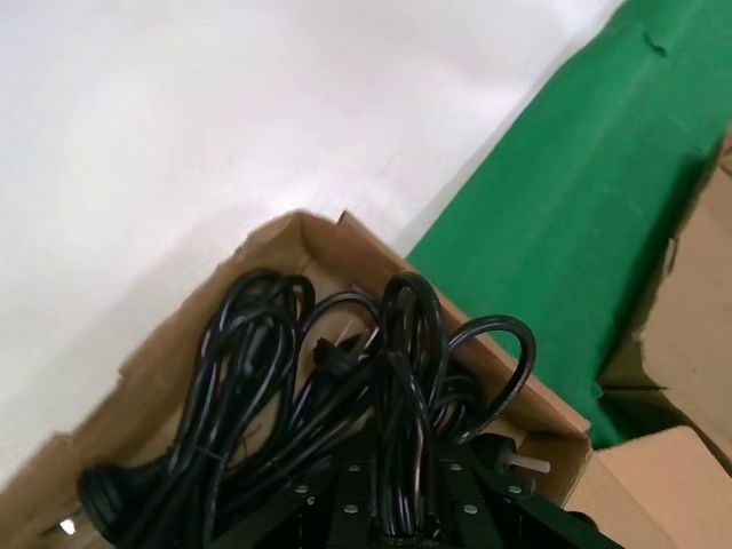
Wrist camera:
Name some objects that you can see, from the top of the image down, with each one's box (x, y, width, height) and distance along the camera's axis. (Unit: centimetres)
- green cloth: [409, 0, 323, 446], 32.5 cm
- brown cardboard box: [600, 133, 132, 337], 32.4 cm
- brown cardboard box: [0, 213, 590, 336], 22.0 cm
- brown cardboard box: [566, 427, 166, 122], 24.8 cm

